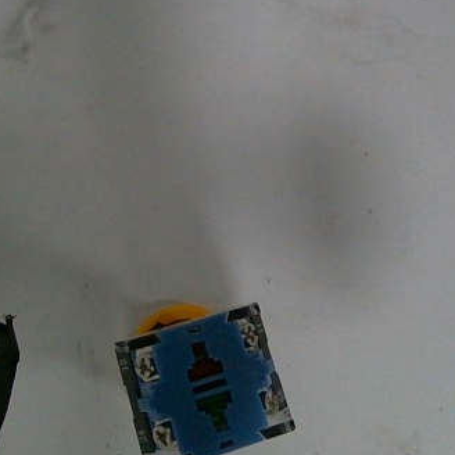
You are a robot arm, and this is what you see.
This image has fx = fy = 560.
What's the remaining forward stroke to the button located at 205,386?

approx. 0.8 cm

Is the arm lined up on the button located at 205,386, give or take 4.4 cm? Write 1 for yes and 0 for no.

1

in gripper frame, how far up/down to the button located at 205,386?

2.5 cm down

